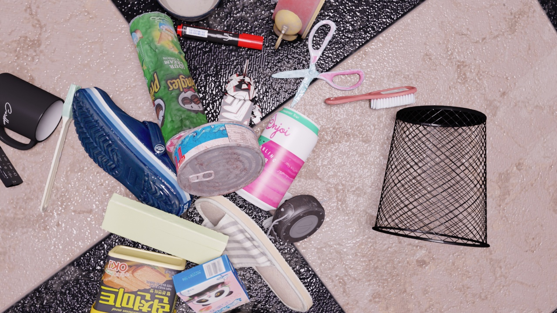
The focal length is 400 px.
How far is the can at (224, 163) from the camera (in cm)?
58.9
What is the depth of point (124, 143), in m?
0.599
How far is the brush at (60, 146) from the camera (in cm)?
65.5
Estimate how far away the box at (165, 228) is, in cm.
63.6
